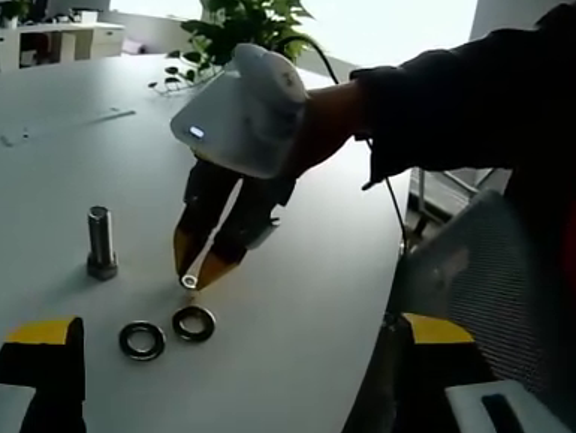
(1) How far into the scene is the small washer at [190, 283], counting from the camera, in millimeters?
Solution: 281 mm
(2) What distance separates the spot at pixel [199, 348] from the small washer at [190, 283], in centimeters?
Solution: 6.7 cm
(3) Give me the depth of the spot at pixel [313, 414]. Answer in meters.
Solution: 0.217 m
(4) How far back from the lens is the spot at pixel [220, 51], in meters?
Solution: 0.829 m
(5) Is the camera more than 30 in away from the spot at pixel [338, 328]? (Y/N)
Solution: N
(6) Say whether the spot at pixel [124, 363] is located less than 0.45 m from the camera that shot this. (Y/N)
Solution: Y
